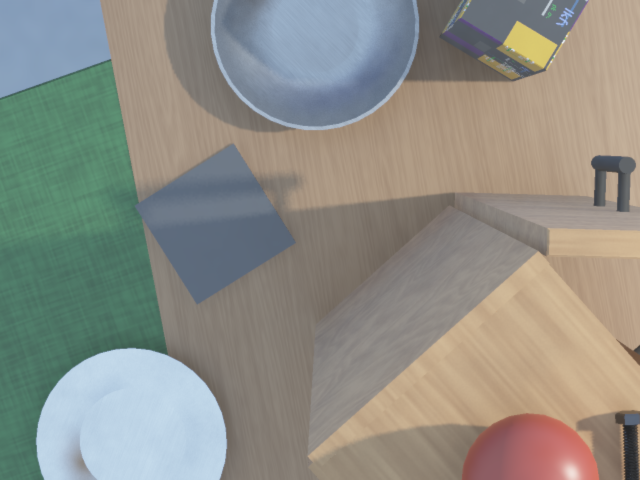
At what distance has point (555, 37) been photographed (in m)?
1.215

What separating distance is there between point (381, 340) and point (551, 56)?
0.309 meters

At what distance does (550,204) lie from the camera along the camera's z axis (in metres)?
1.193

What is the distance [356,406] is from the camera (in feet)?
2.818

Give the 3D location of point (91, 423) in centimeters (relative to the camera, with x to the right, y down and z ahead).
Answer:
(-19.5, 15.7, 145.2)

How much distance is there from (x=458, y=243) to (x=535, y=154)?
1.066 feet

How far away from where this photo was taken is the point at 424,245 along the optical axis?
4.293ft

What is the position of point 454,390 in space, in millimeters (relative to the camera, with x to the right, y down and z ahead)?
(67, 74, 840)

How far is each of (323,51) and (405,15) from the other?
0.078 meters

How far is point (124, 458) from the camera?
57.23 inches

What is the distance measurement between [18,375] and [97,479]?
0.367ft

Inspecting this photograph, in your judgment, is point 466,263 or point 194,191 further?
point 194,191

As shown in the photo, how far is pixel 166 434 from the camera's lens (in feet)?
4.765

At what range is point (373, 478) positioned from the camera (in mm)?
843

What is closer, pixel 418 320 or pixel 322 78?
pixel 418 320

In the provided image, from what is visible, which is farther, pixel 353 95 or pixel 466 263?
pixel 353 95

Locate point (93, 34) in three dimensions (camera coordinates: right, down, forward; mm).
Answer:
(-311, -282, 2336)

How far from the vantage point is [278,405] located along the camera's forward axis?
1455mm

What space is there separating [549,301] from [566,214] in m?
0.190

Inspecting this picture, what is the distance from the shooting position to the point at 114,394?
1451 mm

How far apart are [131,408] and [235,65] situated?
0.305m
